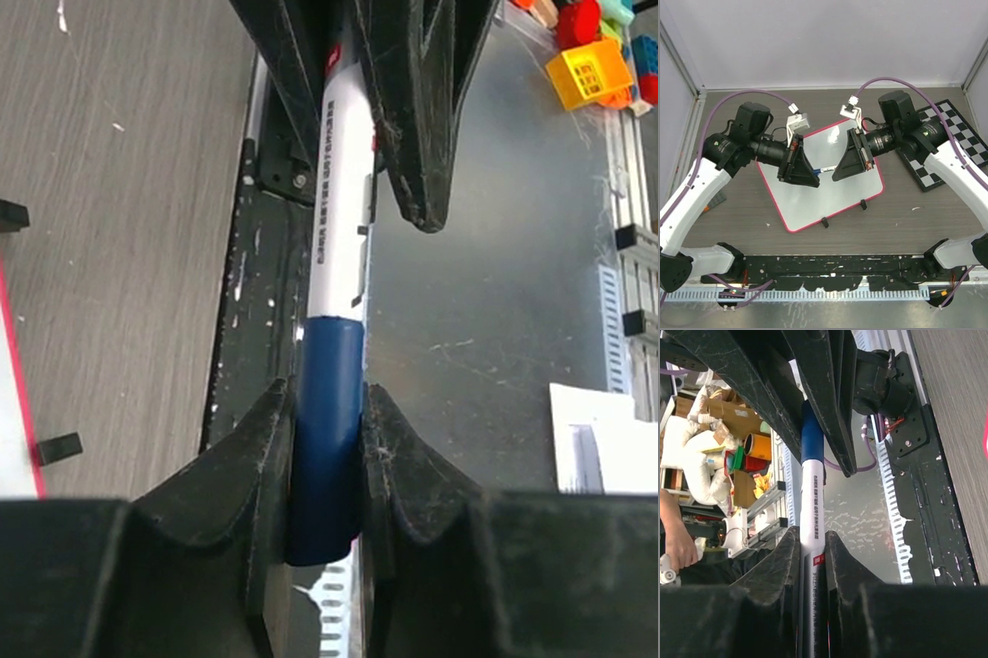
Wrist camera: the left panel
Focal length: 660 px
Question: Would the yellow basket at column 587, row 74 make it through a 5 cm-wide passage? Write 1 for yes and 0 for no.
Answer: 0

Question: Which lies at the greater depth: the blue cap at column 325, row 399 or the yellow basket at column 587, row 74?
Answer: The yellow basket sits farther back.

